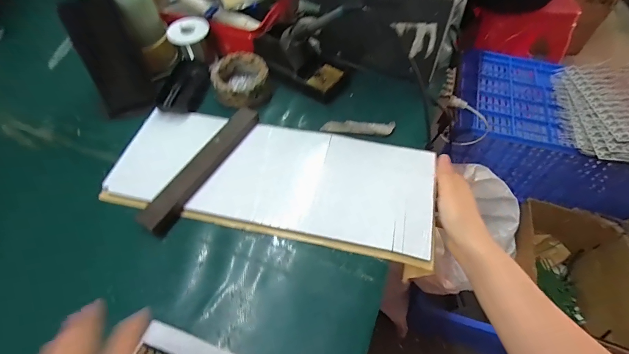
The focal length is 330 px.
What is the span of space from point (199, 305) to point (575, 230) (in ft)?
3.43

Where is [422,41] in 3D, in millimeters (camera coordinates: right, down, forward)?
(154, -193, 468)

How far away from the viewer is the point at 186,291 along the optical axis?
347 mm

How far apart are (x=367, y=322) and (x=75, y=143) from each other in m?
0.46

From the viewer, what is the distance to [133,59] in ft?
1.64

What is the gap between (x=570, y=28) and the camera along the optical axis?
111.8 cm

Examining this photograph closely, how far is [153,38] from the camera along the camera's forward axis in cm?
52.1

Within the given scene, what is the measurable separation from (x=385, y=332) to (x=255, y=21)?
2.866ft

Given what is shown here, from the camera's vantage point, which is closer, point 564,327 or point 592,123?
point 564,327

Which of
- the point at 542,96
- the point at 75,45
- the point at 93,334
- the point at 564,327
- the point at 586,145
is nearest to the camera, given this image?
the point at 93,334

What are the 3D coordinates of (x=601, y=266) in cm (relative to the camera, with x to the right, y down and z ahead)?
(78.1, 24.4, 89.6)

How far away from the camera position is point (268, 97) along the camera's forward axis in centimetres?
51.0

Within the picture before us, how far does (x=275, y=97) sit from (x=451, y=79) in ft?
1.08

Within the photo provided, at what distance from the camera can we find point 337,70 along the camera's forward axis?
0.52 m

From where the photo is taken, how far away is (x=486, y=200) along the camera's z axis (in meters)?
0.84

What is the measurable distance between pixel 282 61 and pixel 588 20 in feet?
5.76

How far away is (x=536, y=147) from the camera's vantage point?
86.8 cm

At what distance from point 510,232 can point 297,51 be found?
2.307 feet

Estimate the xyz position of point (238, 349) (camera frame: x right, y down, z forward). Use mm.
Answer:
(-72, 163, 312)

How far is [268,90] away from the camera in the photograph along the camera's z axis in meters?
0.51

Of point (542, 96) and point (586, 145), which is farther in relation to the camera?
point (542, 96)

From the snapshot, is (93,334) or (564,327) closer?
(93,334)

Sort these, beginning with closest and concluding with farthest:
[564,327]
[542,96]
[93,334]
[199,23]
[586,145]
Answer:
[93,334] → [564,327] → [199,23] → [586,145] → [542,96]
